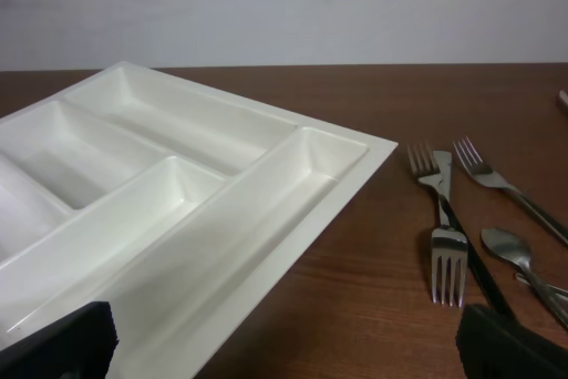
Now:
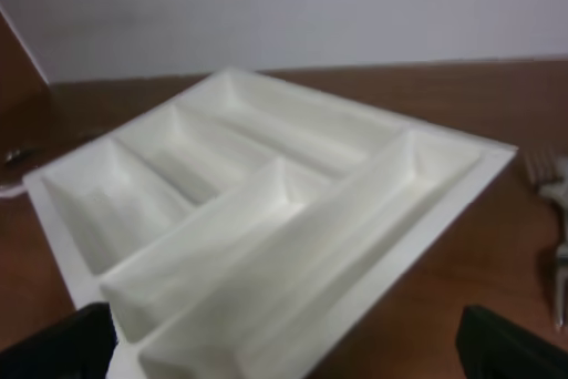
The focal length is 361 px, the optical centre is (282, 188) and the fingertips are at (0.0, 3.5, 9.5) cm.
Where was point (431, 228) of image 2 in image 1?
[319, 219]
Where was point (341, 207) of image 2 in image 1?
[236, 204]
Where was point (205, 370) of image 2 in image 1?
out of view
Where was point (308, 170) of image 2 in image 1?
[202, 167]
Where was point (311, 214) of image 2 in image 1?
[203, 213]
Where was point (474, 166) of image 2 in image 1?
[360, 160]
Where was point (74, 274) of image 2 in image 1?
out of view
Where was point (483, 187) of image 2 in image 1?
[367, 180]
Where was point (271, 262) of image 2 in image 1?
[163, 265]
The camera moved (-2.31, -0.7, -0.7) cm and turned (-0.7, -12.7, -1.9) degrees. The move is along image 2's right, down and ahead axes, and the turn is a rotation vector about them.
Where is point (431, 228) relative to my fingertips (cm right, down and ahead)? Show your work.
In image 1: (319, 219)
Lens distortion: small
Corrected for the turn = (319, 219) rotated by (0.7, 12.7, 1.9) degrees = (402, 219)
Parallax in x = 402 − 431 = -29 px
Pixels from centre = 402 − 282 = 120 px
Depth = (focal length × move right − pixels from centre × move ahead) / parallax = (361 × (-2.31) − 120 × (-0.7)) / (-29) = (-833.91 − (-84)) / (-29) = -749.91 / (-29) = 25.9 cm
Right of the camera = (x − centre x) × depth / focal length = (431 − 282) × 25.9 / 361 = 10.7 cm
Down from the camera = (y − centre y) × depth / focal length = (228 − 188) × 25.9 / 361 = 2.9 cm
From the fingertips = (right, down, depth) − fingertips = (10.7, 2.9, 25.9) − (0.0, 3.5, 9.5) = (10.7, -0.6, 16.4) cm
Would the fingertips close on that exact spot? no
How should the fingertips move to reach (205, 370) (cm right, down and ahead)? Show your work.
In image 1: out of view, so can't triangulate
Estimated depth ≈ 24.9 cm
Right of the camera ≈ -5.4 cm
Down from the camera ≈ 12.7 cm
From the fingertips = (right, down, depth) − fingertips = (-5.4, 12.7, 24.9) − (0.0, 3.5, 9.5) = (-5.4, 9.2, 15.4) cm
Would the fingertips close on that exact spot? no
